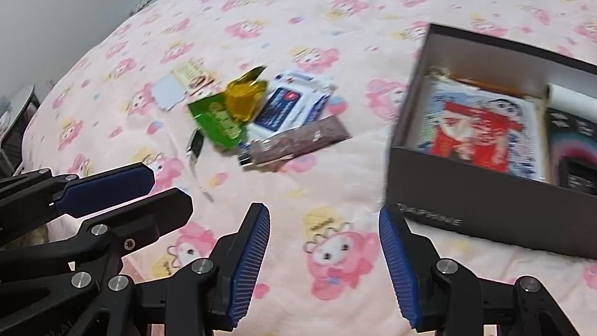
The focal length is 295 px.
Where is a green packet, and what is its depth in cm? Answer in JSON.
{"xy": [219, 120], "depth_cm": 41.9}
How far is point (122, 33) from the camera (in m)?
0.775
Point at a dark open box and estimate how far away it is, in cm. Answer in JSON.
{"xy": [494, 209], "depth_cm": 22.8}
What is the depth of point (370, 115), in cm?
39.7
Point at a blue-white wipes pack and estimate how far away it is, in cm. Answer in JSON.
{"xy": [286, 103], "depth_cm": 42.3}
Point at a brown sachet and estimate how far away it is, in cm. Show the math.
Position in the image: (297, 143)
Edges: (238, 161), (344, 126)
Apparent size = sqrt((344 - 238)^2 + (161 - 126)^2) = 112 px
Real size: about 14.5 cm
Depth = focal length * real size / apparent size = 295 * 14.5 / 112 = 38.2 cm
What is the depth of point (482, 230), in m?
0.257
